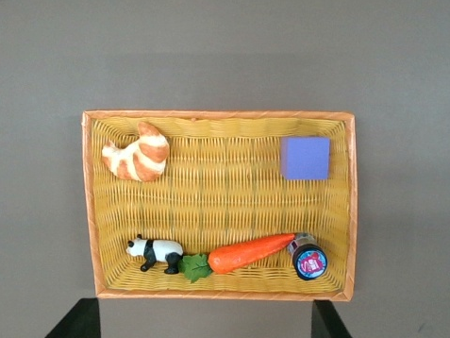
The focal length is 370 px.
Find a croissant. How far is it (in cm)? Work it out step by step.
Location: (141, 160)
Edge pixels: (111, 172), (165, 139)
Size in the image = √((165 - 111)² + (172 - 139)²) = 63 px
Physical size ≈ 9.7 cm
Depth = focal length · physical size / size in the image = 370 · 9.7 / 63 = 57.0 cm
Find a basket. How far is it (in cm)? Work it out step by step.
Location: (222, 193)
Edge pixels: (87, 204), (356, 206)
Size in the image = √((356 - 87)² + (206 - 204)²) = 269 px
Physical size ≈ 39.8 cm
Depth = focal length · physical size / size in the image = 370 · 39.8 / 269 = 54.7 cm
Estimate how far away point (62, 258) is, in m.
0.618
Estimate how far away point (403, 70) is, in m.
0.576
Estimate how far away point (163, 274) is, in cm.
59.0
